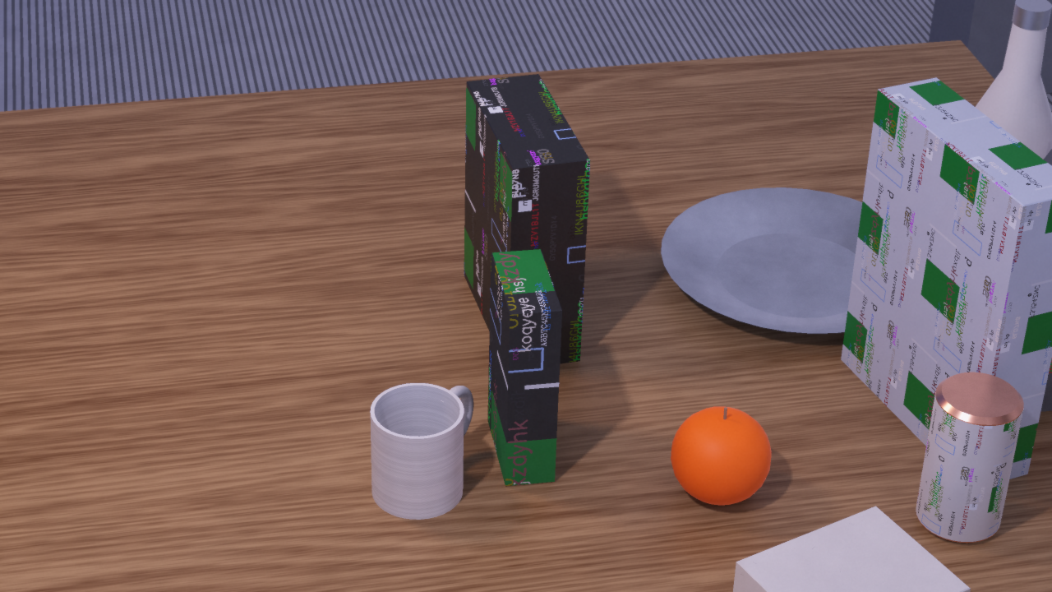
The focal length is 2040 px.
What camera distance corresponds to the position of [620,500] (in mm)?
1621

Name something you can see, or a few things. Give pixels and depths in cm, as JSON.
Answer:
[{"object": "box", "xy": [523, 366], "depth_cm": 156.9}]

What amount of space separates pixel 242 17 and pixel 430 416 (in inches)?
89.66

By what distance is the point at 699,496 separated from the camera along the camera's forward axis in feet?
5.236

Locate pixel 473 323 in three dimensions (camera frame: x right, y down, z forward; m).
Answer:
(-0.047, 0.025, 1.823)

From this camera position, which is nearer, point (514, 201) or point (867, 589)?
point (867, 589)

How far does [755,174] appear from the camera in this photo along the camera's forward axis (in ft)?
6.757

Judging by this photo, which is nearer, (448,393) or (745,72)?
(448,393)

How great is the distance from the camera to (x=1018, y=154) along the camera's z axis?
1560 millimetres

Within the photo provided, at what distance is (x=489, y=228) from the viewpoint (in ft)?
5.777

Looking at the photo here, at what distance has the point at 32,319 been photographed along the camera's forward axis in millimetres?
1810

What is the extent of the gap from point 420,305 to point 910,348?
444 mm

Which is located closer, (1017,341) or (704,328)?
(1017,341)

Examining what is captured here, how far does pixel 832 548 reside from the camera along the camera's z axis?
151.4cm

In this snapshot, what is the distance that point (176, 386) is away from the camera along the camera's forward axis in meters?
1.733

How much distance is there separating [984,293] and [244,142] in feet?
2.749

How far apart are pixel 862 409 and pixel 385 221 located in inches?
20.01

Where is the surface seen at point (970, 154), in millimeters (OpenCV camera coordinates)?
(338, -108, 1558)
